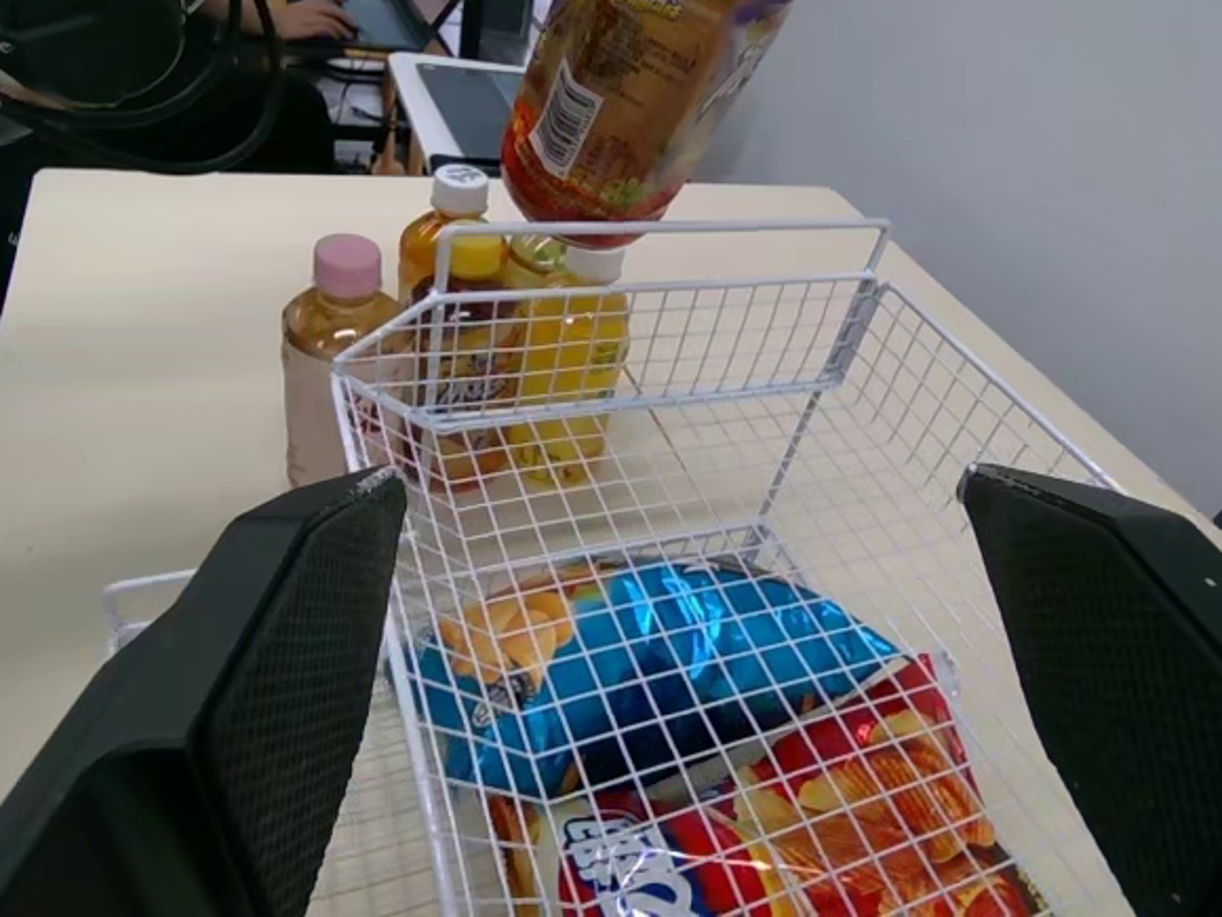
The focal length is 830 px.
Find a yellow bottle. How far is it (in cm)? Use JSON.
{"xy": [458, 184], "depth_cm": 44.3}
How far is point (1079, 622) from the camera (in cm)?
7.8
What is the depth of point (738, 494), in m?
0.53
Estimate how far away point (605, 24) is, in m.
0.25
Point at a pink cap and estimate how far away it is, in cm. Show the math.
Position in the image: (344, 258)
Endpoints: (314, 266), (380, 266)
Span in pixels = 380 - 314 = 66 px
Real span ~ 2.9 cm
Distance from the camera = focal length * real span / span in pixels = 830 * 2.9 / 66 = 36.5 cm
